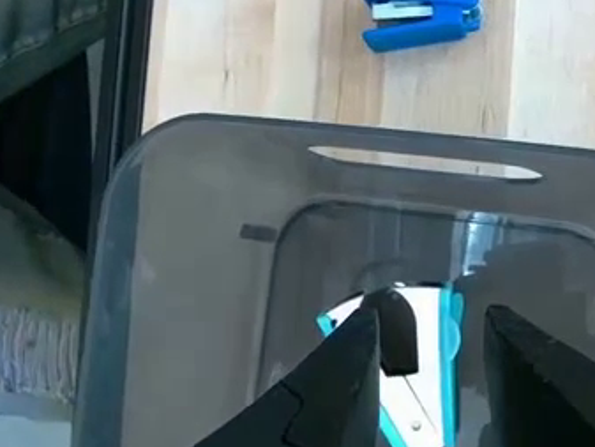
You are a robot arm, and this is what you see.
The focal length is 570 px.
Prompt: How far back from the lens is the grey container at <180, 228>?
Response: 0.229 meters

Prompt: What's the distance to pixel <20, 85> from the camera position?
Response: 0.614 meters

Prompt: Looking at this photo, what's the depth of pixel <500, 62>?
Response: 0.188 meters

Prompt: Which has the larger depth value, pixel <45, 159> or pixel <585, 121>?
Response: pixel <45, 159>

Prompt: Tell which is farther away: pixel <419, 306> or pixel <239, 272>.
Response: pixel <239, 272>

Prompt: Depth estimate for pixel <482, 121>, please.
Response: 0.189 meters

